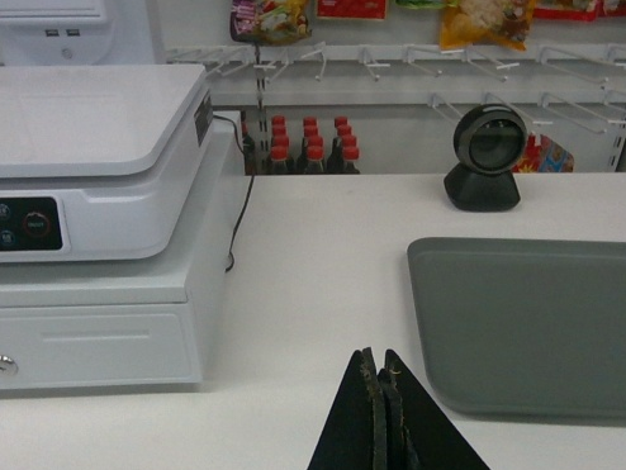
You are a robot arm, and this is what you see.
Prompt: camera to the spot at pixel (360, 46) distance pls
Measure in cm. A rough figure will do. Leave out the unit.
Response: 111

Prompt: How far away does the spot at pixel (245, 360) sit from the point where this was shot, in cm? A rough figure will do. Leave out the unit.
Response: 44

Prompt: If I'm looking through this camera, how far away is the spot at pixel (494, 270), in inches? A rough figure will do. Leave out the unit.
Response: 22

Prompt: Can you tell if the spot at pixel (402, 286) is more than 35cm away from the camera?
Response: yes

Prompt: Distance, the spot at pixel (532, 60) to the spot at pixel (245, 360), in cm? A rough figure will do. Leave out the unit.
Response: 100

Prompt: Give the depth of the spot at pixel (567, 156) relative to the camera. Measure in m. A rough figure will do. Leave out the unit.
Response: 1.00

